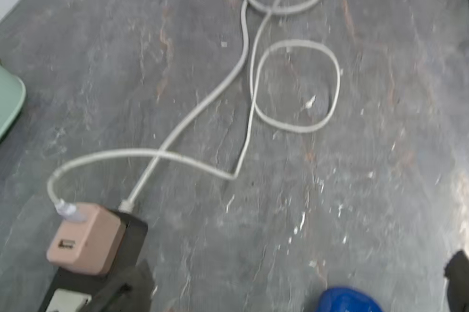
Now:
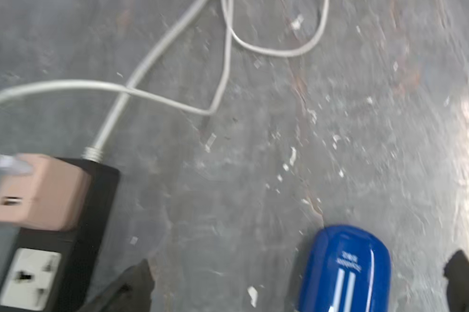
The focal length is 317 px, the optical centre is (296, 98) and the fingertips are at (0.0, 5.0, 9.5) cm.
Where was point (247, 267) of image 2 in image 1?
out of view
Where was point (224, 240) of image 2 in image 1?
[238, 295]
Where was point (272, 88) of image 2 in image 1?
[287, 158]
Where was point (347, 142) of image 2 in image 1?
[350, 211]
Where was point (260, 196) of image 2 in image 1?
[272, 256]
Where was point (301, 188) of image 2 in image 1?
[308, 251]
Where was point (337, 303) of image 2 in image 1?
out of view
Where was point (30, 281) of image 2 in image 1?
out of view
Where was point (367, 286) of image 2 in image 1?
out of view
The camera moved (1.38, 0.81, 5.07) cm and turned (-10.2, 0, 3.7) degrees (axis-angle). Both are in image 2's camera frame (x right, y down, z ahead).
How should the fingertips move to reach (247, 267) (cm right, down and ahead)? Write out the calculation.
In image 1: out of view, so can't triangulate
Depth ≈ 23.4 cm
Right of the camera ≈ -3.6 cm
Down from the camera ≈ 11.7 cm
From the fingertips = (right, down, depth) - fingertips = (-3.6, 11.7, 23.4) - (0.0, 5.0, 9.5) = (-3.6, 6.7, 13.9) cm
Between the fingers? no
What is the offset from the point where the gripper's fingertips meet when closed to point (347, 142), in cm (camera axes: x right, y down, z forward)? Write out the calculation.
In image 1: (350, 211)
Lens distortion: small
Corrected for the turn = (350, 211) rotated by (10.2, 0, -3.7) degrees = (353, 147)
Disparity in x = 353 - 347 = 6 px, too small to triangulate
Depth ≈ 26.1 cm
Right of the camera ≈ 4.2 cm
Down from the camera ≈ 3.4 cm
From the fingertips = (right, down, depth) - fingertips = (4.2, 3.4, 26.1) - (0.0, 5.0, 9.5) = (4.2, -1.6, 16.6) cm
Between the fingers? no
